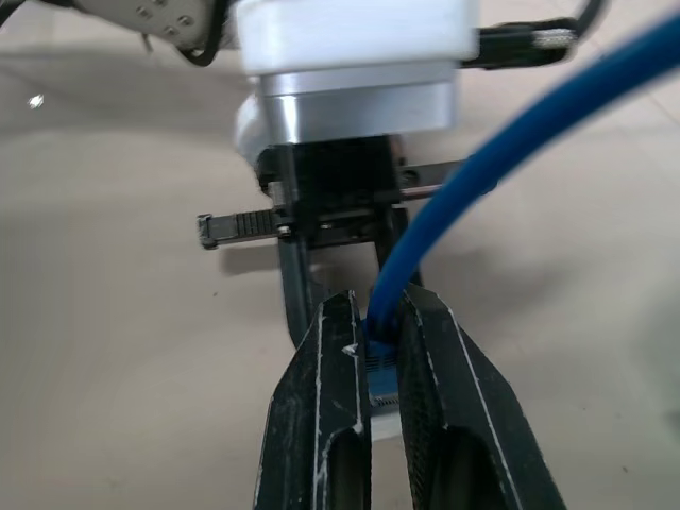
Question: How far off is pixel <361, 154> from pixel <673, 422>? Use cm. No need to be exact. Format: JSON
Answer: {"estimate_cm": 13}

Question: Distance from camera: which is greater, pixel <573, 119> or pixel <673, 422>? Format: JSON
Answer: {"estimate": "pixel <673, 422>"}

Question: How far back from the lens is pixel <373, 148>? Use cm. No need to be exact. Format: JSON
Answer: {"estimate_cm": 12}

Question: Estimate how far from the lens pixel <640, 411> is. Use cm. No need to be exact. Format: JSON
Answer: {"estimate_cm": 14}

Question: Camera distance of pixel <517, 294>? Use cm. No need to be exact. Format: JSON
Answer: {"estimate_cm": 16}

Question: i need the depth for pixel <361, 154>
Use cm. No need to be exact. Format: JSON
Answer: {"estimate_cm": 12}

